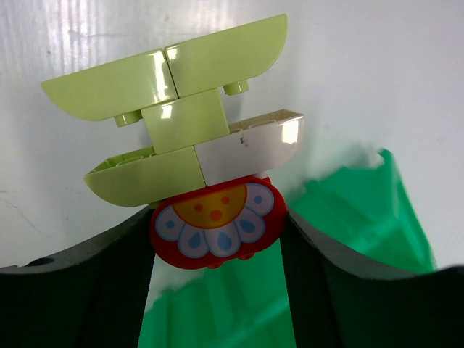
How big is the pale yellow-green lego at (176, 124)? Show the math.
Actual size: about 3.0 cm
Opposite edges: (149, 132), (223, 111)
Size in pixels = sqrt((223 - 149)^2 + (132 - 111)^2) = 77 px
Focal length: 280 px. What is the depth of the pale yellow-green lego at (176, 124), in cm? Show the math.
Depth = focal length * actual size / size in pixels = 280 * 3.0 / 77 = 10.9 cm
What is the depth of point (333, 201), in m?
0.204
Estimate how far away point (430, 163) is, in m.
0.265
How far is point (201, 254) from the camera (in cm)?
12.8
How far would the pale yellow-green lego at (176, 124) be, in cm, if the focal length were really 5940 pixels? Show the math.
Depth = focal length * actual size / size in pixels = 5940 * 3.0 / 77 = 231.4 cm
